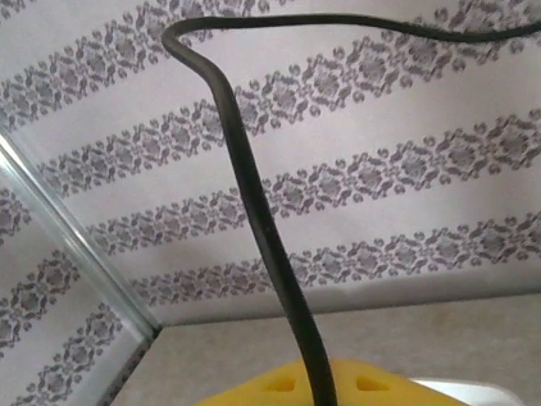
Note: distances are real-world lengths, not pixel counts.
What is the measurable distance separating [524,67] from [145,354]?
789 millimetres

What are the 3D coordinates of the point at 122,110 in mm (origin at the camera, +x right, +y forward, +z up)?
(-209, 737, 132)

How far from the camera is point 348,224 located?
0.701m

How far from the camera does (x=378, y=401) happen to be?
0.073 meters

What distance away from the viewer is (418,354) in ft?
2.063

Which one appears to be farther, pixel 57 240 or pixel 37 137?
pixel 57 240

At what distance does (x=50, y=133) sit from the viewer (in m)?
0.823

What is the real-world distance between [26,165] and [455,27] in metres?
0.720

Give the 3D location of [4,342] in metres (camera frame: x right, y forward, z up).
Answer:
(-0.414, 0.828, -0.219)

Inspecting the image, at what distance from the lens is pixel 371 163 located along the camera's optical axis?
0.627m

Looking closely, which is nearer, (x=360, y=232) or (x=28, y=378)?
(x=360, y=232)

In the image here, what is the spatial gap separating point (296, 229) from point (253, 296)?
189mm

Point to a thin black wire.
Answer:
(254, 204)

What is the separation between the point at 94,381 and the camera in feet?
3.079

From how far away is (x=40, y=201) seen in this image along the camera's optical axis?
899mm

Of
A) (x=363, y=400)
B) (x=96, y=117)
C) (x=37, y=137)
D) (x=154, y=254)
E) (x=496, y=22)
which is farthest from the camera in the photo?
(x=154, y=254)

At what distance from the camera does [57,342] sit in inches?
35.36

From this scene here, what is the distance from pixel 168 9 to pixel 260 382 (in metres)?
0.605
